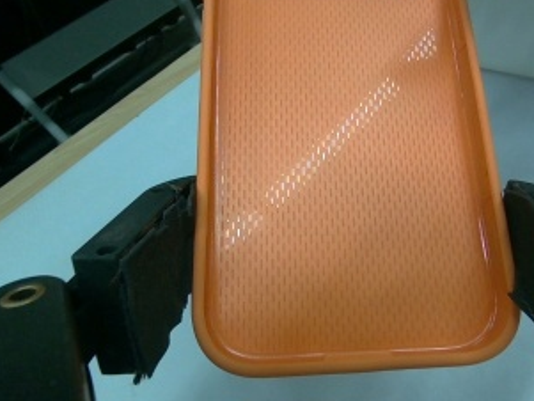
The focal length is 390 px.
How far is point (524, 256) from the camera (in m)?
0.08
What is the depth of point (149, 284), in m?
0.07
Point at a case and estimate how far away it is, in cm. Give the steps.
Location: (346, 178)
Endpoints: (199, 176), (495, 176)
Apparent size = 495 - 199 = 296 px
True size ≈ 6.9 cm
Depth = focal length · true size / apparent size = 390 · 6.9 / 296 = 9.1 cm
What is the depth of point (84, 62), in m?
1.54
